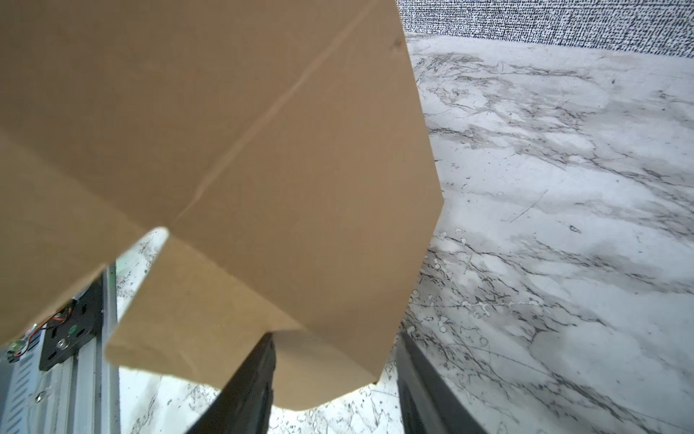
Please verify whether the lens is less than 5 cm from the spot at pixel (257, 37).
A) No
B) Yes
A
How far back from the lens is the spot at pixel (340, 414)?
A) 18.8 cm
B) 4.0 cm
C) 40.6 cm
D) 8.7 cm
A
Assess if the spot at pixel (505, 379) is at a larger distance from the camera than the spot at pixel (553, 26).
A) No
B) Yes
A
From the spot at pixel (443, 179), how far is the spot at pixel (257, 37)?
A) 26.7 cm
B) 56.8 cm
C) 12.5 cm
A
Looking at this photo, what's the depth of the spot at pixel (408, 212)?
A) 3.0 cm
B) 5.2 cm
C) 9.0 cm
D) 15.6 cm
D
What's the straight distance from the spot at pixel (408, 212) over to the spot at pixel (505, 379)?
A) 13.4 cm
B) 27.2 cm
A
